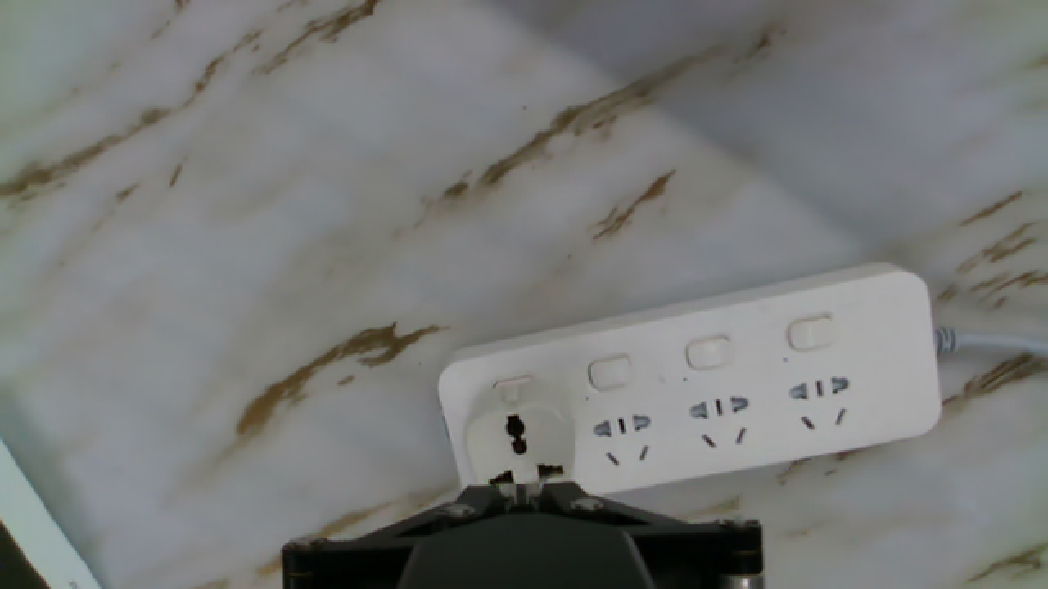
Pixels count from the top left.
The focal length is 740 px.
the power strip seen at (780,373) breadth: 76 mm
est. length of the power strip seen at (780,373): 207 mm
